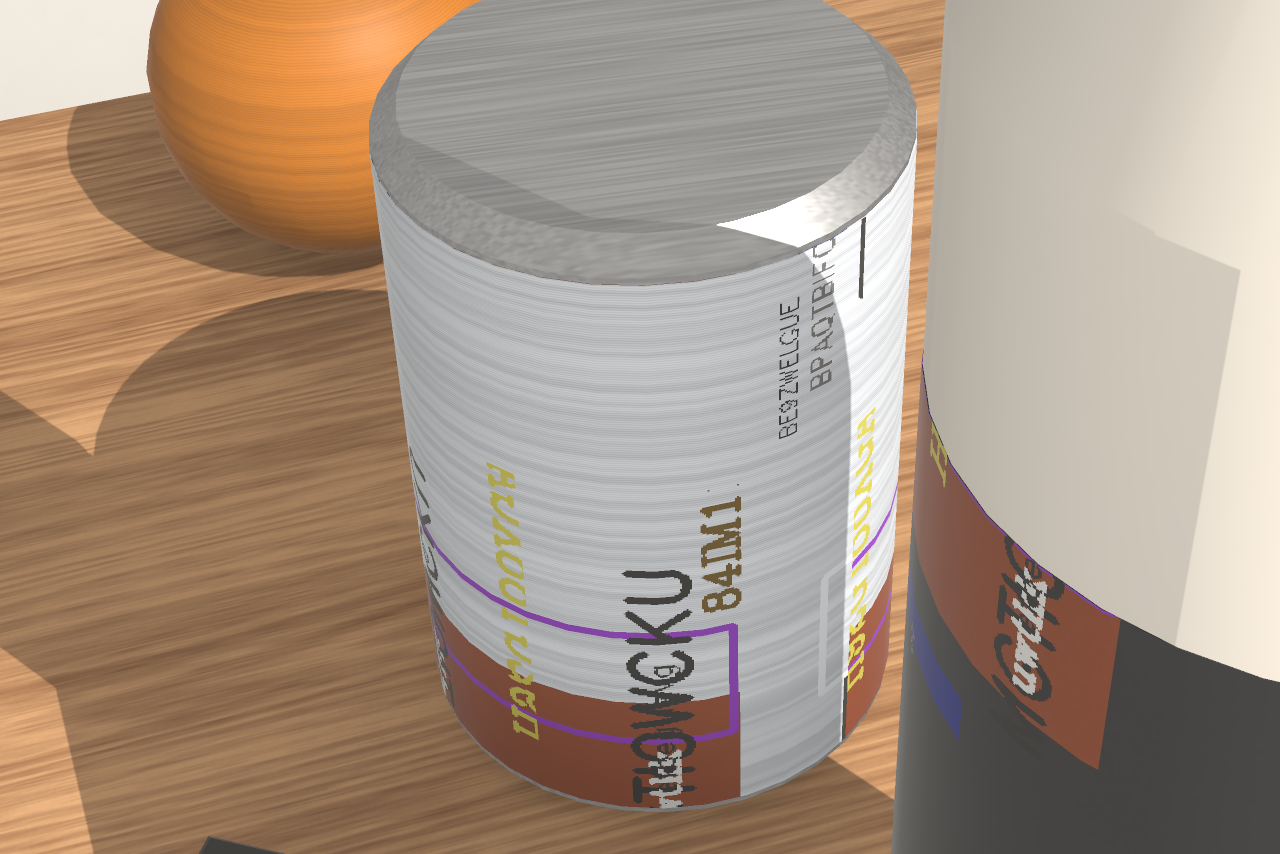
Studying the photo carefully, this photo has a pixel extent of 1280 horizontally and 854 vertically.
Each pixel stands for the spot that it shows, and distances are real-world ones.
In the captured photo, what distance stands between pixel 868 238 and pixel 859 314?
1.2cm

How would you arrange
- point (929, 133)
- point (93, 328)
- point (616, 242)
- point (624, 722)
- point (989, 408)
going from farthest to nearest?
point (929, 133), point (93, 328), point (624, 722), point (616, 242), point (989, 408)

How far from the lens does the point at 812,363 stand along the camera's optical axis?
301 mm

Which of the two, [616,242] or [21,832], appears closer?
[616,242]

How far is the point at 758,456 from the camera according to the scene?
1.005ft

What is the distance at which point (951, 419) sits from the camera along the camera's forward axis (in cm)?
18.8

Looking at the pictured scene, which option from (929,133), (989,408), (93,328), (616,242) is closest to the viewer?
(989,408)

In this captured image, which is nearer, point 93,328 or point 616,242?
point 616,242

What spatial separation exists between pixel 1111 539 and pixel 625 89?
0.493ft

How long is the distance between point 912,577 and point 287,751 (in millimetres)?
178

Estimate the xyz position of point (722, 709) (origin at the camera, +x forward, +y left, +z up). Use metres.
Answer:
(0.337, -0.012, -0.041)

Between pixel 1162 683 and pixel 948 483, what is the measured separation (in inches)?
1.01

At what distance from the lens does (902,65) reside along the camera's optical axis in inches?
20.20

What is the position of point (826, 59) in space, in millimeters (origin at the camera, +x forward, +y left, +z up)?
(312, -25, 50)

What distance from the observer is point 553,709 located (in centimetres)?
34.0

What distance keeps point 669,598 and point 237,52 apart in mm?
158

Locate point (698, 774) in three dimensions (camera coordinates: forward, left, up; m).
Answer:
(0.345, -0.009, -0.052)

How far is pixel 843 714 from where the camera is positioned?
355mm

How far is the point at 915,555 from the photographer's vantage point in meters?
0.210

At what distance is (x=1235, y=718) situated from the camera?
0.576 ft

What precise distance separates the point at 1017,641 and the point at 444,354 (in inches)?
5.25

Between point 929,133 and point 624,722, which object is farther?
point 929,133

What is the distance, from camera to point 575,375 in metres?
0.295
